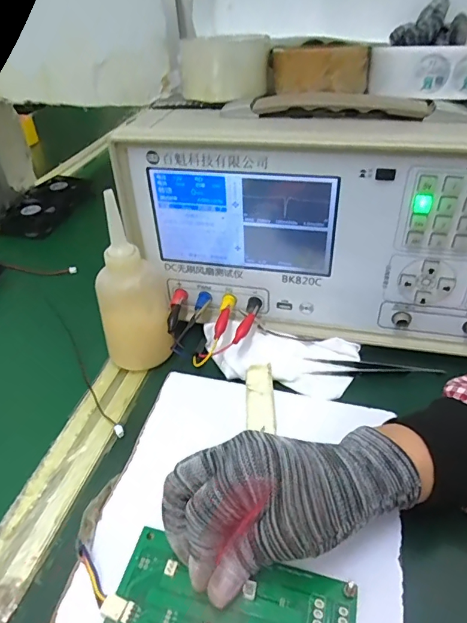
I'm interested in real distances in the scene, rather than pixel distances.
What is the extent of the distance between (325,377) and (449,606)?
7.18 inches

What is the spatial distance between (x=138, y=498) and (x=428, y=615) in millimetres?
216

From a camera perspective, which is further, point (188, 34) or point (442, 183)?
point (188, 34)

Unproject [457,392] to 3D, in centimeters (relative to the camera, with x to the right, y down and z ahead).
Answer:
(15.6, 5.6, 31.2)

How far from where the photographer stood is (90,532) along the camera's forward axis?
0.29 meters

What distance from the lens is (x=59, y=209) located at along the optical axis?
2.243 ft

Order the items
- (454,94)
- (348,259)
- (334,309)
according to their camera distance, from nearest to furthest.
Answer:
(454,94) < (348,259) < (334,309)

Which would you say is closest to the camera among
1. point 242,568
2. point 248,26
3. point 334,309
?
point 242,568

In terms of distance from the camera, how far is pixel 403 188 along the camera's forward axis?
331mm

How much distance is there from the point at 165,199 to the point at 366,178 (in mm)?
167

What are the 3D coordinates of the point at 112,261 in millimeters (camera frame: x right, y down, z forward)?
(-100, -41, 369)

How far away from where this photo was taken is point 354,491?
248 millimetres

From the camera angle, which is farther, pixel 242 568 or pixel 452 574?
pixel 452 574

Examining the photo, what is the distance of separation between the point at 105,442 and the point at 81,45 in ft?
1.44

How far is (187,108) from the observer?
406mm

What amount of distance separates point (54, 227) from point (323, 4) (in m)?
0.46

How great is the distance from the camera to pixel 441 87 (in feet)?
1.15

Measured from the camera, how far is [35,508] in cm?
32.3

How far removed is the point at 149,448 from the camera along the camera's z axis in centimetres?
33.8

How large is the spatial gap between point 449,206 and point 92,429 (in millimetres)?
330

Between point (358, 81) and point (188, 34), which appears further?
point (188, 34)

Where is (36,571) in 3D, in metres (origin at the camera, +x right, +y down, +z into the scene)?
(-0.128, 0.168, 0.289)

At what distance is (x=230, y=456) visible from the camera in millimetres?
251
